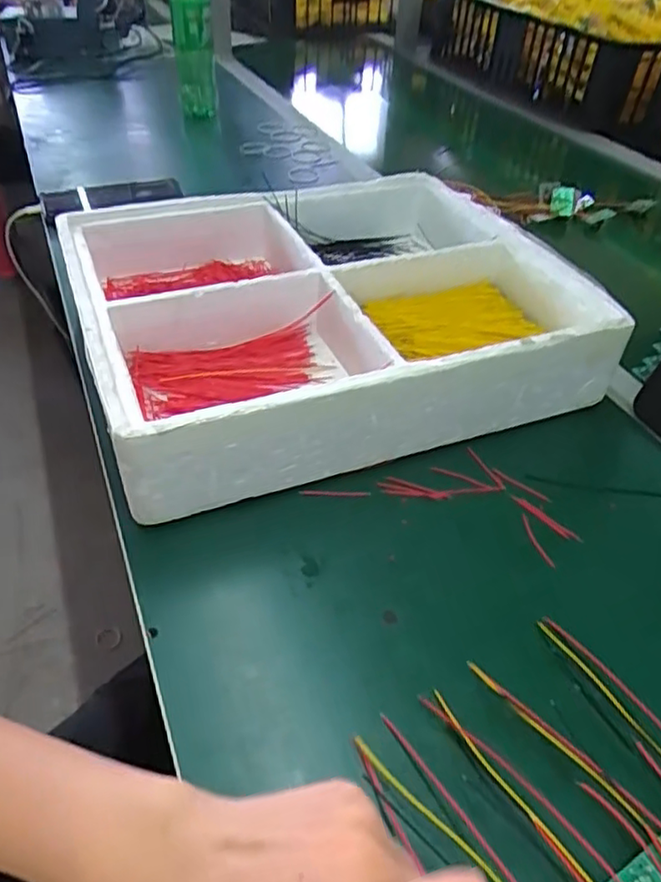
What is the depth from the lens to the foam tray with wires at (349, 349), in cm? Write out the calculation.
Opposite edges: (112, 451), (627, 312)
Real size across the line of sight ≈ 45.2 cm
Size in pixels = √((627 - 112)² + (451 - 312)²) = 533 px
Focal length ≈ 650 px
Distance = focal length · real size / size in pixels = 650 · 45.2 / 533 = 55.1 cm
